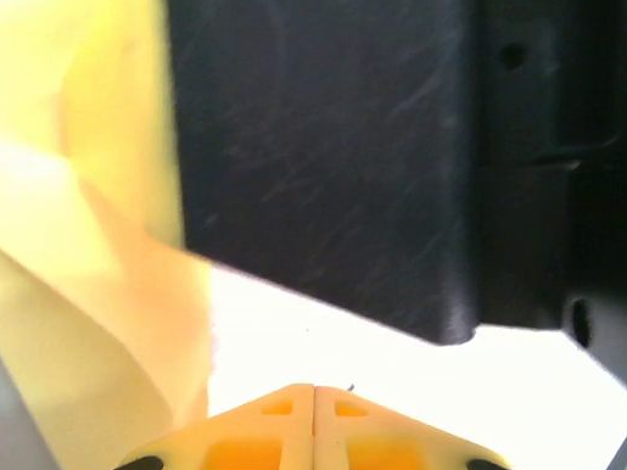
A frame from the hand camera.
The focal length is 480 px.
**Question:** Distance of the point at (x=85, y=326) from camera < 4 centimeters?
**Answer:** No

**Question:** Check whether the distance from the camera to the point at (x=54, y=242) exceeds 4 centimeters.
**Answer:** Yes

**Question:** How much is the distance from the point at (x=390, y=412) to the point at (x=541, y=436)?
**Answer:** About 17.3 centimeters

**Question:** Judge whether the point at (x=541, y=436) lies more than 10 centimeters away from the camera.
**Answer:** Yes

**Question:** Tell me whether the point at (x=380, y=367) is closer to the camera than the point at (x=143, y=386).
**Answer:** No

**Question:** What's the z-distance of the point at (x=315, y=350) from the camera?
**Answer:** About 12.3 centimeters

**Question:** I want to know how far the point at (x=390, y=412) is from the camera.
**Answer:** About 7.9 centimeters

**Question:** how far away is the point at (x=85, y=326) from the point at (x=54, y=242)
**Answer:** About 1.6 centimeters

